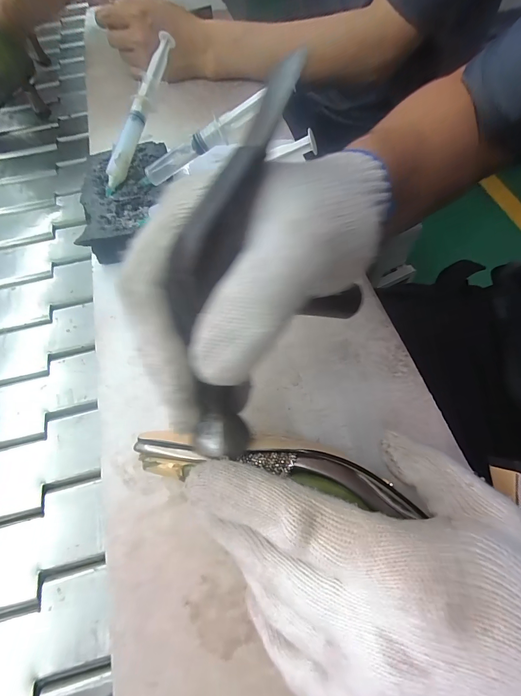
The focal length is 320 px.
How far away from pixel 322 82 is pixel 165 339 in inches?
20.36

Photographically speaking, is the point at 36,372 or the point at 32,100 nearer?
the point at 36,372

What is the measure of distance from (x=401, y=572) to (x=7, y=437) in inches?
13.29

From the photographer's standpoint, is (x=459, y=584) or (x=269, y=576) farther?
(x=269, y=576)

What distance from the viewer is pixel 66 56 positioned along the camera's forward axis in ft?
2.086

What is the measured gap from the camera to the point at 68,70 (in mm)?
606

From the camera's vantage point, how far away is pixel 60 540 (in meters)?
0.257

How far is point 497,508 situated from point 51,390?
0.352 meters

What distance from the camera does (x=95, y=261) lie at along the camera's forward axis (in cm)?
31.0

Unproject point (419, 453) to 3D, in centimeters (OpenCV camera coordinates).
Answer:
(8.2, 5.5, 16.7)

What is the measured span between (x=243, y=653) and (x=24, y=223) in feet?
1.684

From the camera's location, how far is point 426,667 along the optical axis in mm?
101

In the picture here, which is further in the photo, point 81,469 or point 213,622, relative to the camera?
point 81,469

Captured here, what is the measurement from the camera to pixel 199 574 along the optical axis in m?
0.201

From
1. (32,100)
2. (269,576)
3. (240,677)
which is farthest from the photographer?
(32,100)

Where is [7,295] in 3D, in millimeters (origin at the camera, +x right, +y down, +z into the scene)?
(-290, -60, 369)

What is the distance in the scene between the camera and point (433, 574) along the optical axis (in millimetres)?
107

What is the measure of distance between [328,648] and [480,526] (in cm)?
7.6

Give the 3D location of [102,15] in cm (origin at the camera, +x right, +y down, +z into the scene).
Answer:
(-20.6, -43.2, 42.0)

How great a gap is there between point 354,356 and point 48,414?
28.4cm

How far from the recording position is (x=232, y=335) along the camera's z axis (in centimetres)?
11.2

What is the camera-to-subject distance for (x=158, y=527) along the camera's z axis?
0.213 metres

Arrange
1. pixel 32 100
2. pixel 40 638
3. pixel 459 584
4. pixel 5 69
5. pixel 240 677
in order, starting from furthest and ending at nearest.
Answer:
1. pixel 32 100
2. pixel 5 69
3. pixel 40 638
4. pixel 240 677
5. pixel 459 584
